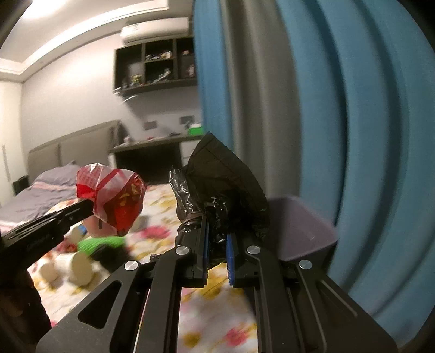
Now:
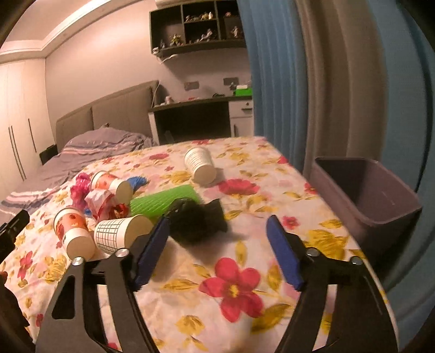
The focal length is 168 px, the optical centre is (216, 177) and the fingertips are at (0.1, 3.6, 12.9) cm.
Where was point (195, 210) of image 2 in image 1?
[109, 251]
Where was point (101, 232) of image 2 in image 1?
[58, 262]
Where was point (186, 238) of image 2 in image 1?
[108, 269]
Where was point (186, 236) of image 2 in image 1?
[108, 268]
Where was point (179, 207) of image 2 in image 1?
[100, 249]
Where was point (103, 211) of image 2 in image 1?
[62, 247]
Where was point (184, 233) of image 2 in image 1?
[106, 265]
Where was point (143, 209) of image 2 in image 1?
[85, 248]
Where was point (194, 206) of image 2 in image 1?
[109, 249]
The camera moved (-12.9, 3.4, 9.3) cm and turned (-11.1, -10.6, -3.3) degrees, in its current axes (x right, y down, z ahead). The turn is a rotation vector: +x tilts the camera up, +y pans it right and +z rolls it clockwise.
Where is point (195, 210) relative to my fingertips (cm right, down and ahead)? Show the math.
Same point in image 1: (109, 251)
Lens distortion: too large to triangulate
Depth by eye: about 20.6 cm
Right of the camera = (x - centre x) * depth / focal length = (195 - 216) * 20.6 / 168 = -2.6 cm
Down from the camera = (y - centre y) * depth / focal length = (210 - 177) * 20.6 / 168 = 4.0 cm
Offset = (right, down, depth) - fingertips = (-2.6, 4.0, 20.6) - (0.1, 3.6, 12.9) = (-2.7, 0.4, 7.7) cm
Would the fingertips close on that exact spot? no
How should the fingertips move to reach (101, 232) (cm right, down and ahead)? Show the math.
Same point in image 1: (58, 262)
Lens distortion: too large to triangulate
Depth by eye: about 17.7 cm
Right of the camera: about -15.5 cm
Down from the camera: about 7.3 cm
Offset = (right, down, depth) - fingertips = (-15.5, 7.3, 17.7) - (0.1, 3.6, 12.9) = (-15.6, 3.7, 4.8) cm
Would the fingertips close on that exact spot? no
